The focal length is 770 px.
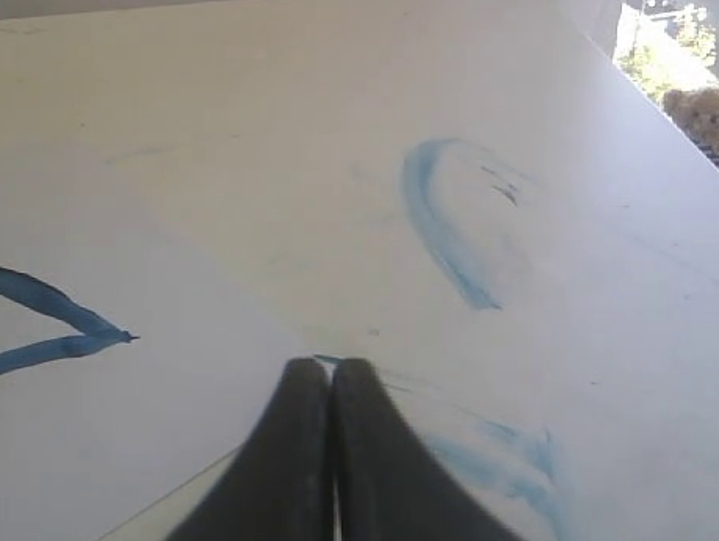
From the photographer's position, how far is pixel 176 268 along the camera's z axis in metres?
0.407

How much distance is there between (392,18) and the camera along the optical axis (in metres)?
0.673

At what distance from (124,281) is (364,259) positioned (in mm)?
127

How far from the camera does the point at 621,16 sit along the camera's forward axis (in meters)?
0.867

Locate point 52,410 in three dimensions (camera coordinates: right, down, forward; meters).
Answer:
(-0.133, 0.060, 0.334)

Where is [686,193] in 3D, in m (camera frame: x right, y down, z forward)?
(0.188, -0.045, 0.458)

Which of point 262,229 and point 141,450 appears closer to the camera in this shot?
point 141,450

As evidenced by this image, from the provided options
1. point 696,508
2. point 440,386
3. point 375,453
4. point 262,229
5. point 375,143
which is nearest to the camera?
point 375,453

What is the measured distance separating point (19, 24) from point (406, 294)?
0.496 m

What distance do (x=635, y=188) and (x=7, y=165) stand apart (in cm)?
39.2

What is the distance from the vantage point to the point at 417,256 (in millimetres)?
414

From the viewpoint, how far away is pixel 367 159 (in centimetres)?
49.0

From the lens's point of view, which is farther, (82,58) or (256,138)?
(82,58)

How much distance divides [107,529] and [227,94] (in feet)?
1.162

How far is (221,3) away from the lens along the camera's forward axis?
0.704 m

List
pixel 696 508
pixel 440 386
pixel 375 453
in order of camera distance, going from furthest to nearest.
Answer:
pixel 440 386
pixel 696 508
pixel 375 453

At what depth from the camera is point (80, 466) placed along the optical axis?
312 mm

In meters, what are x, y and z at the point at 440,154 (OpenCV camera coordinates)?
(0.052, -0.074, 0.494)

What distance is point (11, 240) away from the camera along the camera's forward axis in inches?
16.85

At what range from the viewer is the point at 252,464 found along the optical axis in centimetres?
8.9

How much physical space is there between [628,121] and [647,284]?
169 mm
